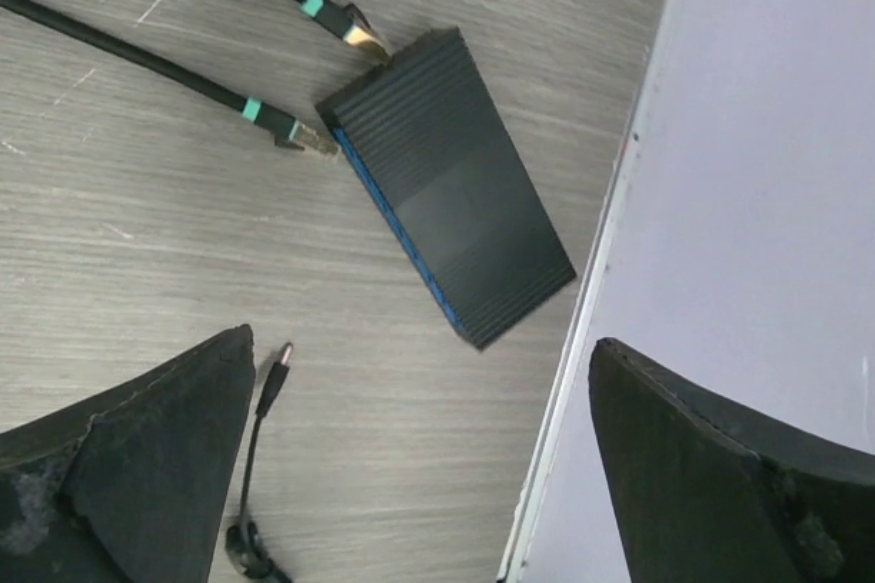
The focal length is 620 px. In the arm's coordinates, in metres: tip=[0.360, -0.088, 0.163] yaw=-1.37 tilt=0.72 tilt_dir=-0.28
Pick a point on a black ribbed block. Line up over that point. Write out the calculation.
Black ribbed block: pixel (412, 120)
Where the gripper would land: (292, 229)
Error right in the picture ≈ 0.049 m
Error up in the picture ≈ 0.050 m
Picture right, in the arm's axes = (cos(yaw), sin(yaw)) = (cos(-1.37), sin(-1.37)) = (0.199, -0.980)
Picture up, in the arm's axes = (-sin(yaw), cos(yaw)) = (0.980, 0.199)
Move = error right · picture right + error up · picture up = 0.049 · (0.199, -0.980) + 0.050 · (0.980, 0.199) = (0.059, -0.038) m
Goal = tip + move = (0.360, -0.088) + (0.059, -0.038) = (0.419, -0.126) m
Distance to move = √(0.059² + (-0.038)²) = 0.070 m
Already lined up (within 0.02 m)? 0.070 ≥ 0.02, so no
